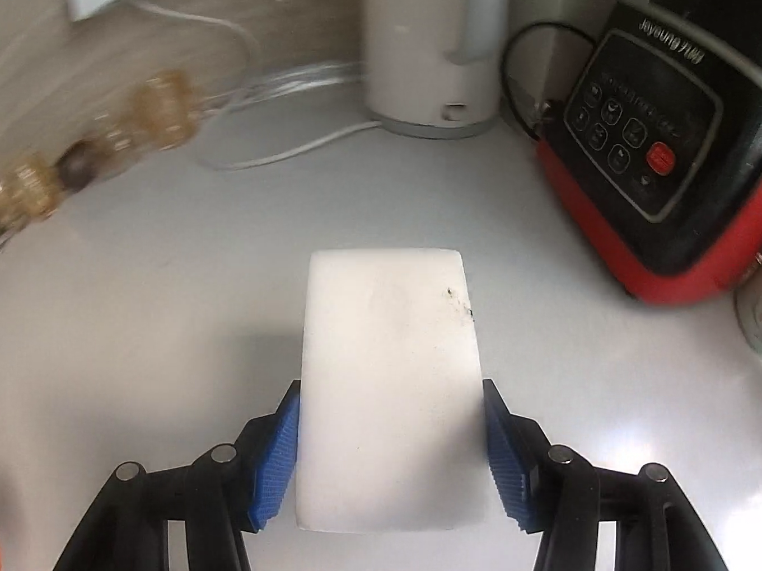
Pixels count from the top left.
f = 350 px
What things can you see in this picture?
I can see a white block held by a black and blue gripper, a black and red appliance, the base of a white kettle, some cables, and a few small amber and brown items on a pale counter.

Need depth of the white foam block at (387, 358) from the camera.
approx. 110 mm

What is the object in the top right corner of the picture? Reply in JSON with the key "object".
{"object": "black and red kitchen appliance with a button panel"}

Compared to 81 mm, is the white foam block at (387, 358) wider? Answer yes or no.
no

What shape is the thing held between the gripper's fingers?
It is a rectangular block with slightly rounded corners.

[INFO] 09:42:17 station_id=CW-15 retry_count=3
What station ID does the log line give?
CW-15

